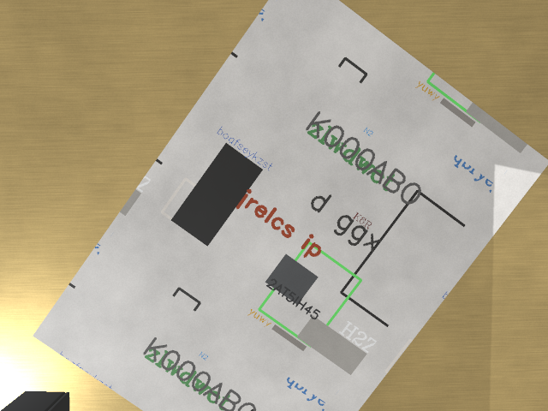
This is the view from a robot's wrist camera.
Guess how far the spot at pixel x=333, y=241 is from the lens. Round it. about 27 centimeters
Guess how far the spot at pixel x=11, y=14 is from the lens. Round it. about 26 centimeters
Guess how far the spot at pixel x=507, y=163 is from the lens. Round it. about 27 centimeters
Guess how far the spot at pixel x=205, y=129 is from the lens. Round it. about 26 centimeters
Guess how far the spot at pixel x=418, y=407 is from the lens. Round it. about 28 centimeters
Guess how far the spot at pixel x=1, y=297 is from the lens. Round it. about 27 centimeters
